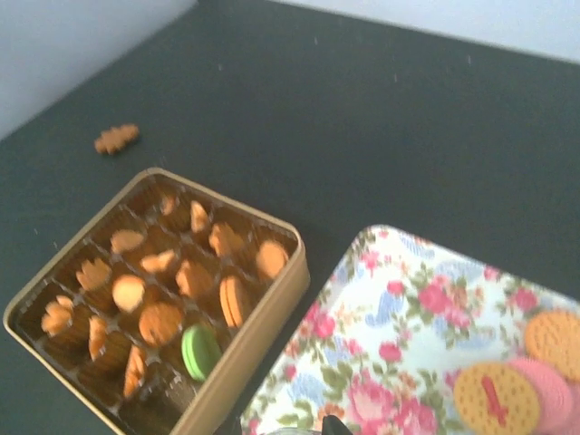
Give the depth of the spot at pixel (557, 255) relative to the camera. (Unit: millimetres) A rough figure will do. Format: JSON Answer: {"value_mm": 321}
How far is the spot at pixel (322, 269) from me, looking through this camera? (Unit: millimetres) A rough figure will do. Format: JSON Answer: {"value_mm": 343}
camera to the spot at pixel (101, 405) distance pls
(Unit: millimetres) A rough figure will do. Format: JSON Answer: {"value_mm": 247}
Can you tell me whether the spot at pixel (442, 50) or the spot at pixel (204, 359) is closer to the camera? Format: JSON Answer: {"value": "spot at pixel (204, 359)"}
